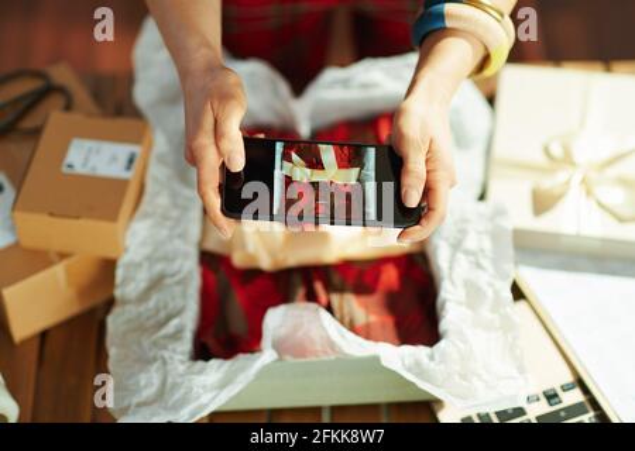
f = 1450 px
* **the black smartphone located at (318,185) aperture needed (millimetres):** 61
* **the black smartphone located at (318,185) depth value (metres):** 1.07
